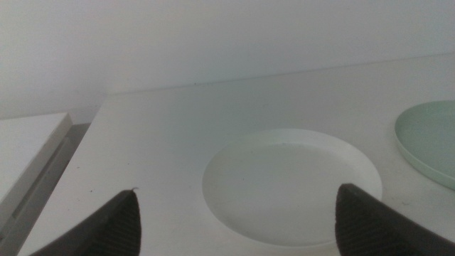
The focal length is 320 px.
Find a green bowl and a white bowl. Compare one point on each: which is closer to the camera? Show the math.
Green bowl: pixel (430, 139), depth ≈ 39.4 cm
White bowl: pixel (291, 185), depth ≈ 34.7 cm
Depths: 34.7 < 39.4
Answer: white bowl
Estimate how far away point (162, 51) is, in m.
0.58
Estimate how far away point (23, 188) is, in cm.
41.0
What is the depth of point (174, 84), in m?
0.61
